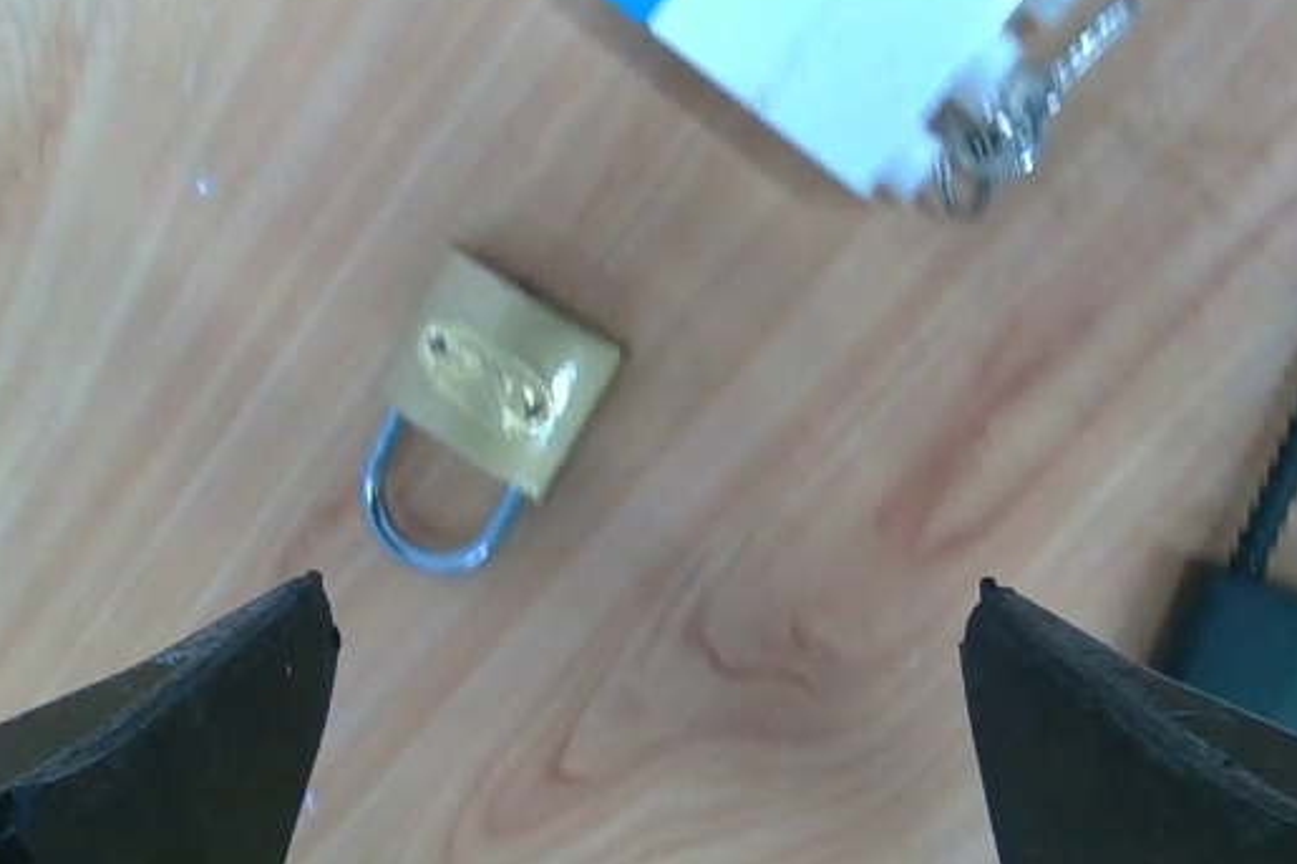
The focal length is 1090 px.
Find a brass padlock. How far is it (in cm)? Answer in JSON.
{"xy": [502, 371], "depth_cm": 18.7}
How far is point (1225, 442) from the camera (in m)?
0.17
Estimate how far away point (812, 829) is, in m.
0.20
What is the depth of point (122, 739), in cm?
8.9
